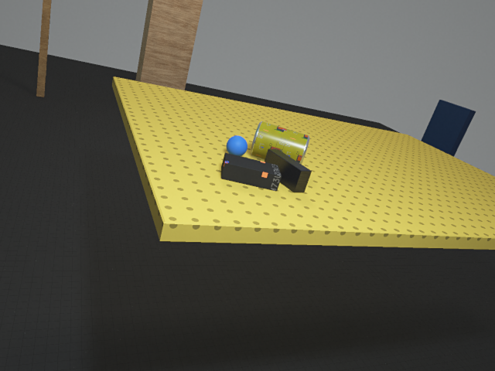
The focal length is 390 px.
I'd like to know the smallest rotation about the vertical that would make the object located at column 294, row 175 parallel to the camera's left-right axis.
56°.
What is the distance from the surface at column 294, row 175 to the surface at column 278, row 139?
12.5 cm.
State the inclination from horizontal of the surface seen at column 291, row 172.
90°.
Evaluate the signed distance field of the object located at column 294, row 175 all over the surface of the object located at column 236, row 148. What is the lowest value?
4.8 cm.
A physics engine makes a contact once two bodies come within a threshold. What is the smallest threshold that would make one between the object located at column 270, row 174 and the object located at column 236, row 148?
6.5 cm.
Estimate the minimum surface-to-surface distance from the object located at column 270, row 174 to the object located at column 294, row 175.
0.7 cm.
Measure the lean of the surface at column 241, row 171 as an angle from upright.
0°.
